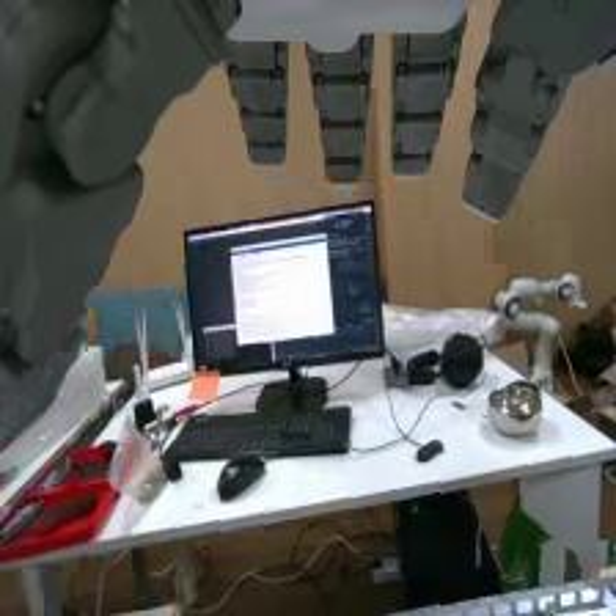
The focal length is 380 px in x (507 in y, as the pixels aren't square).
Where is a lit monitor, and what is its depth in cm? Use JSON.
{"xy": [287, 290], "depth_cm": 106.1}
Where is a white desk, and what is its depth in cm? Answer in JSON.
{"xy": [369, 482], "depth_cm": 74.2}
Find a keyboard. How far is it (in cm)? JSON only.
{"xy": [262, 433], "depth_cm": 92.7}
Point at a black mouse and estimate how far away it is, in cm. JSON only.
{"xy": [240, 477], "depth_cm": 77.3}
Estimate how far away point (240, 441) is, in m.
0.912
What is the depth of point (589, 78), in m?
2.658
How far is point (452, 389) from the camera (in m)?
1.020
